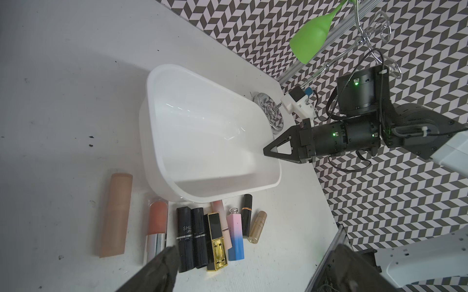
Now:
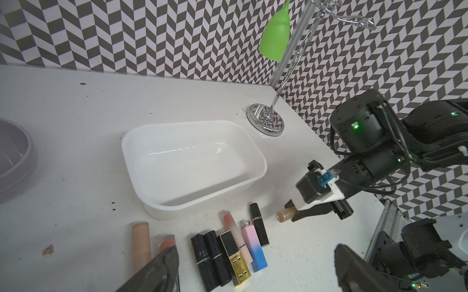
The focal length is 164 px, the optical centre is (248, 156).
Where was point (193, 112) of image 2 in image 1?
[204, 74]
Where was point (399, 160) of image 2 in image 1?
moved
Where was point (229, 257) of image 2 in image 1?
[212, 240]
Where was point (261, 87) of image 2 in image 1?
[271, 79]
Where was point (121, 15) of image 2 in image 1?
out of view
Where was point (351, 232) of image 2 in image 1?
[311, 245]
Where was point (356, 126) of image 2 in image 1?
moved
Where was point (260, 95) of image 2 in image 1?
[269, 87]
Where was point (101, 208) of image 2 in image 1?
[75, 139]
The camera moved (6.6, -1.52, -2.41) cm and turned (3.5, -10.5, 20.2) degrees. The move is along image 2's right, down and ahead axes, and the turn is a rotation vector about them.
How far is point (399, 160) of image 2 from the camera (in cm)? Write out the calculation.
Match in image 1: it moved, so can't triangulate
Depth by eye ≈ 23.2 cm
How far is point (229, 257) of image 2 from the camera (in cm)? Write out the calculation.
Match in image 1: (212, 240)
Lens distortion: small, but non-square pixels can throw off triangulation
Depth by eye ≈ 26.2 cm
